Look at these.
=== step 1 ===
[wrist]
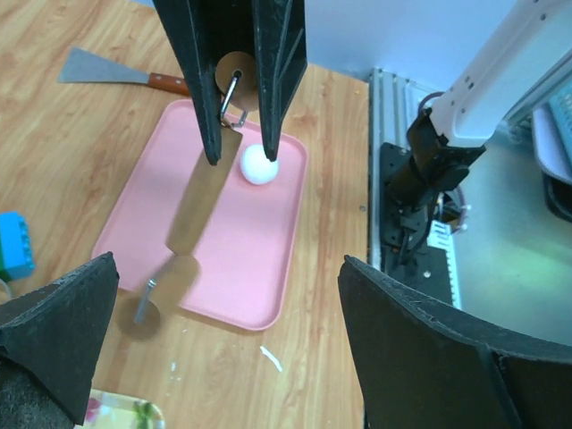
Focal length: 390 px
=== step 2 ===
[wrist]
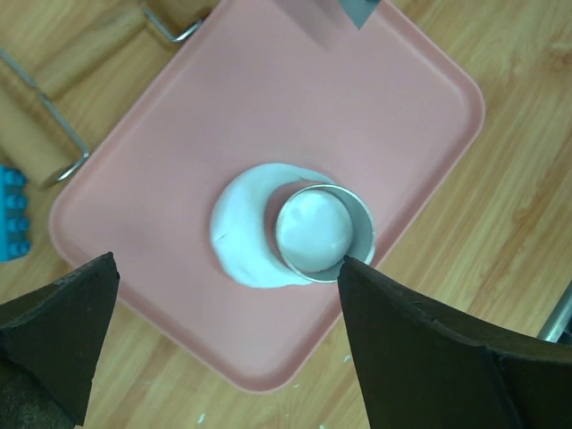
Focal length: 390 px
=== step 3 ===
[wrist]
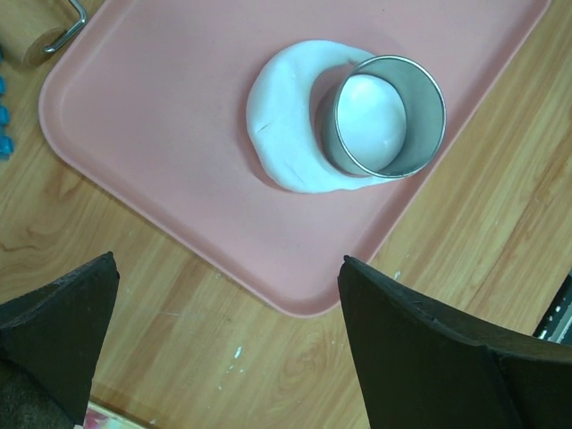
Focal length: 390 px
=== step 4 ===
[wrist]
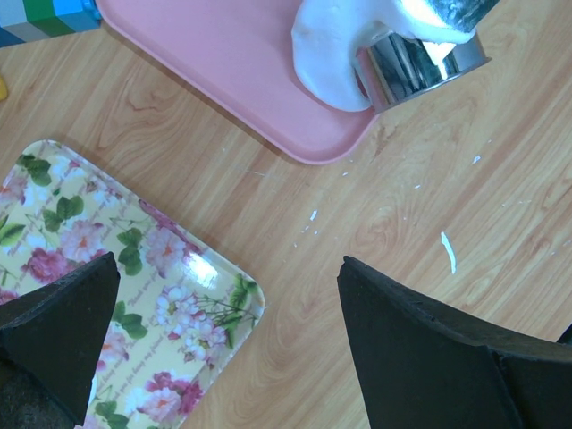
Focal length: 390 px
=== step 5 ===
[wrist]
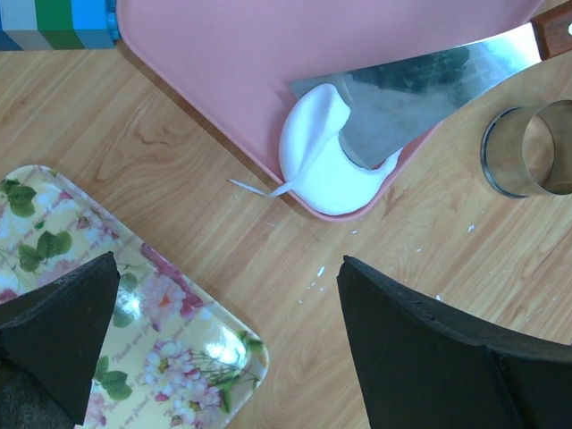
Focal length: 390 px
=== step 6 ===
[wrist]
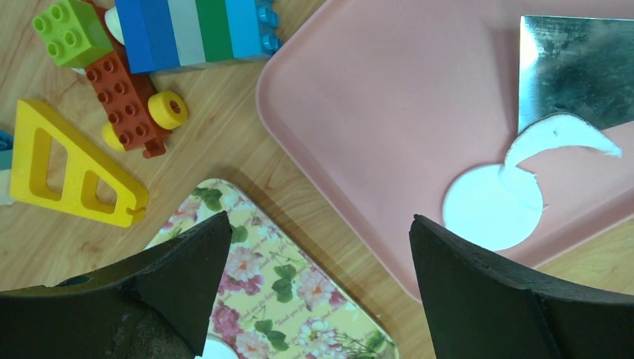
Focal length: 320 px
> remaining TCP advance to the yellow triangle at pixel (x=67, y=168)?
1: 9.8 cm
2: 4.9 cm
1: 9.8 cm
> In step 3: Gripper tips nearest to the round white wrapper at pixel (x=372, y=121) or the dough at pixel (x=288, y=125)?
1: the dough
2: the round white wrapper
1: the dough
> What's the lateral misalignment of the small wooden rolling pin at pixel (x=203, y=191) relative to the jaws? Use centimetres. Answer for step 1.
Left by 1.5 cm.
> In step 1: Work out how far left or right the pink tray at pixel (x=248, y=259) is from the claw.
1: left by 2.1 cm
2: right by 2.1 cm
2: right by 2.1 cm
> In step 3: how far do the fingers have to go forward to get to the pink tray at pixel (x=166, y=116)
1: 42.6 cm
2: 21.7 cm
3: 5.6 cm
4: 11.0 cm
4: 11.0 cm
